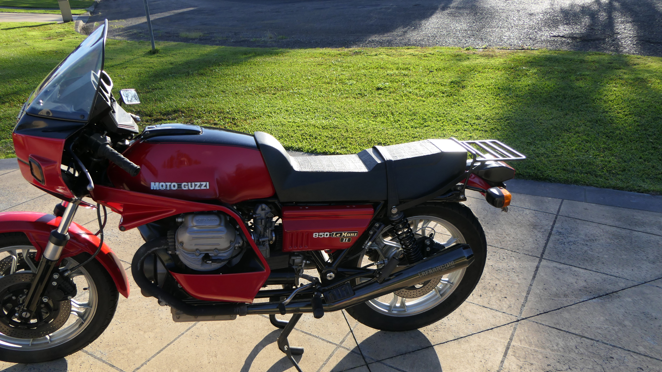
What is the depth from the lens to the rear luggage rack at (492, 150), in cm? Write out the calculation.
Edge pixels: (449, 138), (525, 158)
Physical size across the line of sight ≈ 30.0 cm
Size in pixels = √((525 - 449)² + (158 - 138)²) = 79 px
Focal length ≈ 510 px
Depth = focal length × physical size / size in pixels = 510 × 30.0 / 79 = 193.7 cm
